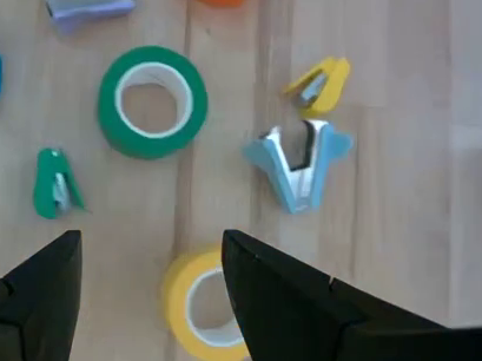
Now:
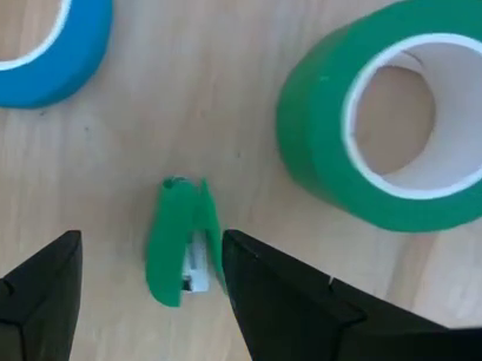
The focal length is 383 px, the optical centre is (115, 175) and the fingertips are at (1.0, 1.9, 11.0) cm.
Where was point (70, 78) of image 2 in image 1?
out of view
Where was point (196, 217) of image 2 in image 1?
[55, 163]
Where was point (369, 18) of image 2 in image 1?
[120, 58]
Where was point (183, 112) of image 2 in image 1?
[47, 117]
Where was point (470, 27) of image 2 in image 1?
[165, 59]
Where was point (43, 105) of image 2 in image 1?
out of view
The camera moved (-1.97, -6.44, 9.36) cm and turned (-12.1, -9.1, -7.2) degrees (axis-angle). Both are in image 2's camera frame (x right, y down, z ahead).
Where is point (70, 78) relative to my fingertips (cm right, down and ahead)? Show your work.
Match in image 1: out of view, so can't triangulate
Estimated depth ≈ 10.5 cm
Right of the camera = (x - centre x) * depth / focal length = (70 - 115) * 10.5 / 383 = -1.2 cm
Down from the camera = (y - centre y) * depth / focal length = (78 - 175) * 10.5 / 383 = -2.7 cm
From the fingertips = (right, down, depth) - fingertips = (-1.2, -2.7, 10.5) - (1.0, 1.9, 11.0) = (-2.2, -4.6, -0.5) cm
Between the fingers? no
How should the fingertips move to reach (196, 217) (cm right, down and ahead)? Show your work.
Match in image 1: (55, 163)
Lens distortion: small
Without the rotation = (55, 163) rotated by (12.1, 9.1, 7.2) degrees = (123, 77)
Disparity in y = 77 - 217 = -140 px
Pixels from centre = 77 - 175 = -98 px
Depth = (focal length * move down - pixels from centre * move ahead) / disparity = (383 * (-6.44) - (-98) * 9.36) / (-140) = (-2466.52 - (-917.28)) / (-140) = -1549.24 / (-140) = 11.1 cm
Right of the camera = (x - centre x) * depth / focal length = (196 - 115) * 11.1 / 383 = 2.3 cm
Down from the camera = (y - centre y) * depth / focal length = (217 - 175) * 11.1 / 383 = 1.2 cm
From the fingertips = (right, down, depth) - fingertips = (2.3, 1.2, 11.1) - (1.0, 1.9, 11.0) = (1.3, -0.7, 0.1) cm
Between the fingers? yes
